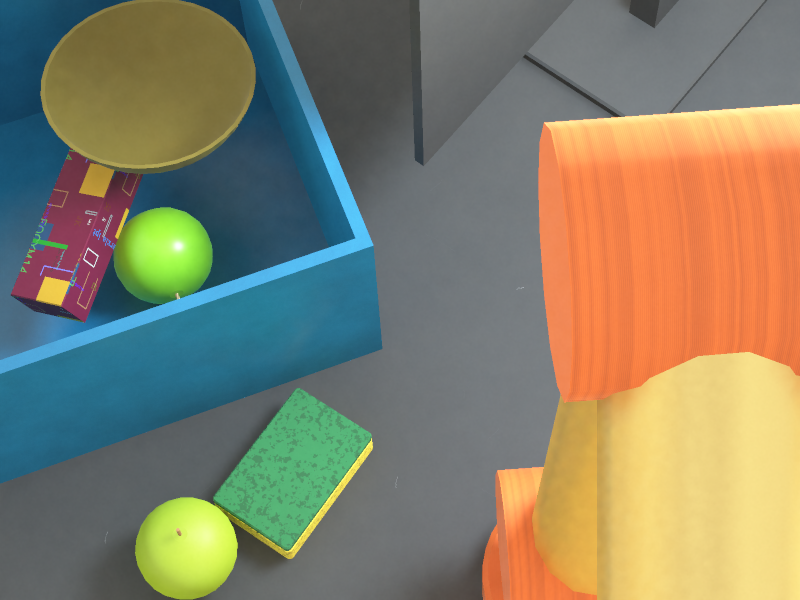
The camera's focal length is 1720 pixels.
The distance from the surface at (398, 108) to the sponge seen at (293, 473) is 0.33m.
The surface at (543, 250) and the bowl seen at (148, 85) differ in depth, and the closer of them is the surface at (543, 250).
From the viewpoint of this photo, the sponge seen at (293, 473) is 1.21m away.
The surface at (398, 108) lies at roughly 1.37m from the camera.
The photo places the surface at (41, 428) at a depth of 1.19m.
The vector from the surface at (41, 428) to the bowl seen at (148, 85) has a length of 0.26m.
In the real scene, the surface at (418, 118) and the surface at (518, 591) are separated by 0.32m, point to point.
